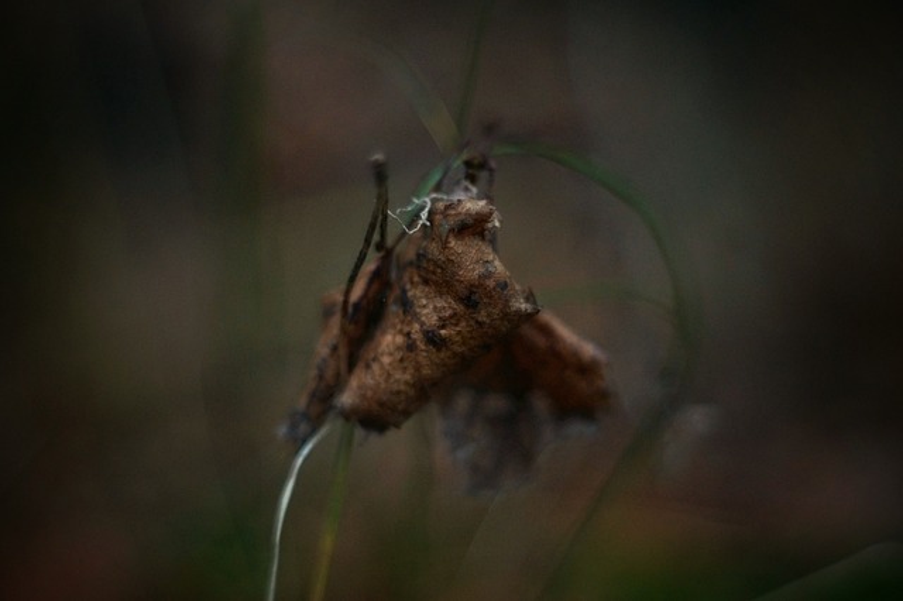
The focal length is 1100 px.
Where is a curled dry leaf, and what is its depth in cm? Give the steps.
Location: (452, 347)
Endpoints: (325, 302), (607, 404)
Apparent span = sqrt((607 - 325)^2 + (404 - 302)^2) = 300 px
Real span ≈ 2.8 cm
Distance = focal length * real span / apparent span = 1100 * 2.8 / 300 = 10.3 cm
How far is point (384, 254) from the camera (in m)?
0.102
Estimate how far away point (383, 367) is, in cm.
9.8
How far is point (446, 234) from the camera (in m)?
0.094
